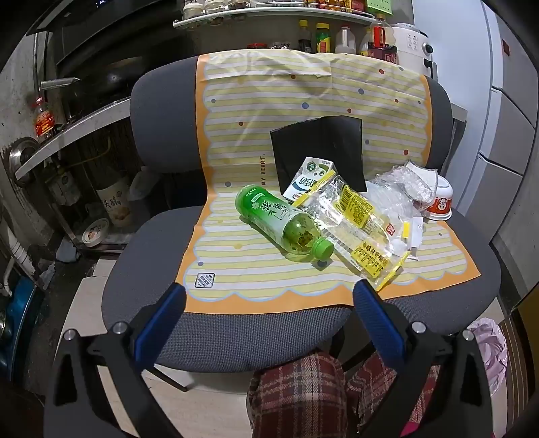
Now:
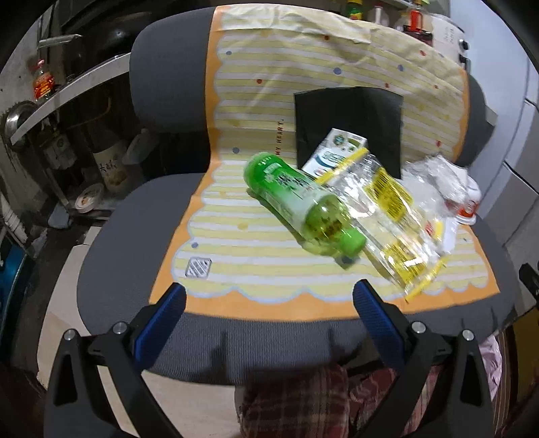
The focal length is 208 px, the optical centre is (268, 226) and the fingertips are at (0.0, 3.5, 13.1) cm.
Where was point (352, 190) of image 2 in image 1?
[323, 208]
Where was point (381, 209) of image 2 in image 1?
[348, 219]
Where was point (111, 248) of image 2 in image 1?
[129, 273]
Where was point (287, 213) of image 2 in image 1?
[271, 232]
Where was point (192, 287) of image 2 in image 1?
[200, 295]
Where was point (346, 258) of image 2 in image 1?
[321, 262]
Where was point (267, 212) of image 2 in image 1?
[257, 233]
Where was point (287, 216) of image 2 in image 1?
[272, 234]
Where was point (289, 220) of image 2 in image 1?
[273, 237]
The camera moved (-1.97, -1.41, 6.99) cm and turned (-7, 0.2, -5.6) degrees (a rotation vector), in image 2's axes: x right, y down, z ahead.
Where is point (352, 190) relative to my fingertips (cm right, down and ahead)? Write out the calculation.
Same point in image 1: (323, 208)
Lens distortion: too large to triangulate
Depth ≈ 27.4 cm
Right of the camera ≈ 11.8 cm
Down from the camera ≈ -5.1 cm
From the fingertips = (right, down, depth) - fingertips = (11.8, -5.1, 27.4) - (0.0, 3.5, 13.1) = (11.8, -8.6, 14.3) cm
Would the fingertips close on that exact spot? no
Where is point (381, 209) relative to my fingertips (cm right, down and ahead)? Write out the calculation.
Same point in image 1: (348, 219)
Lens distortion: too large to triangulate
Depth ≈ 24.7 cm
Right of the camera ≈ 14.9 cm
Down from the camera ≈ -2.3 cm
From the fingertips = (right, down, depth) - fingertips = (14.9, -2.3, 24.7) - (0.0, 3.5, 13.1) = (14.9, -5.8, 11.6) cm
Would the fingertips close on that exact spot? no
